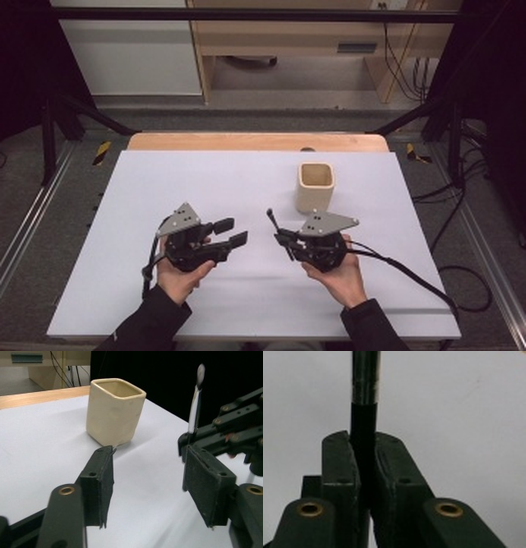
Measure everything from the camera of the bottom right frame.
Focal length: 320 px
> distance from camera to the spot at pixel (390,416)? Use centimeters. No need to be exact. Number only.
31
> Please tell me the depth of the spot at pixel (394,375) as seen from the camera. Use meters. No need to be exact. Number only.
0.35
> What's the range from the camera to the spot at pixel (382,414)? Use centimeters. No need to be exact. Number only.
31
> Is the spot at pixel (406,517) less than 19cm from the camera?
yes
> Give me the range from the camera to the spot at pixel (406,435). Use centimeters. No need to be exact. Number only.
29
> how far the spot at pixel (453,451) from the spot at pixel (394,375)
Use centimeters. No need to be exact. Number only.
11
